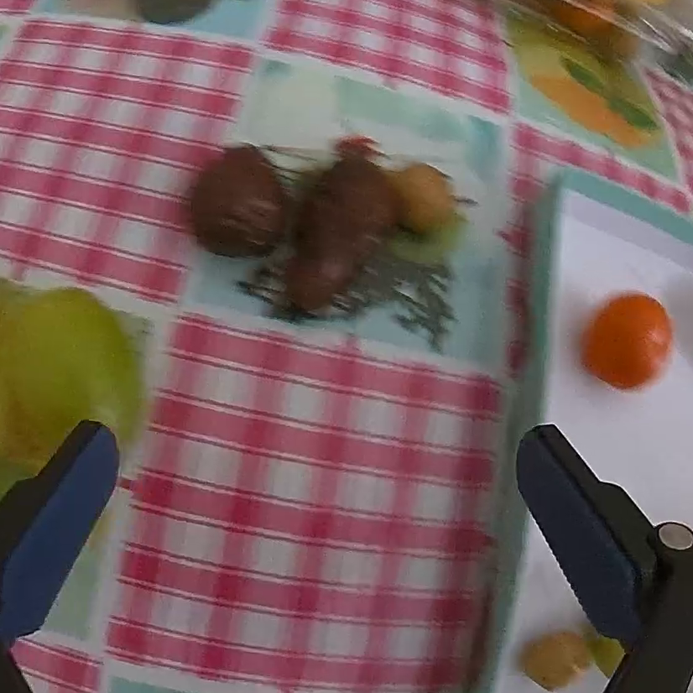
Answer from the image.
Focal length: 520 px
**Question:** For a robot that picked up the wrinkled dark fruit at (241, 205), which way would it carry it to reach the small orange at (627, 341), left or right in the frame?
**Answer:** right

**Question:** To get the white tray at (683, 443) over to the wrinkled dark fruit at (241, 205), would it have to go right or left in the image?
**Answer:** left

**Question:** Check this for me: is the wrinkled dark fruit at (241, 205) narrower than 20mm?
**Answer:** no

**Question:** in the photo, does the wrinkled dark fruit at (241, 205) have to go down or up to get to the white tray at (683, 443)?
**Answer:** down

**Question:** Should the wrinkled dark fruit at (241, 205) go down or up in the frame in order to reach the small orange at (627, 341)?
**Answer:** down

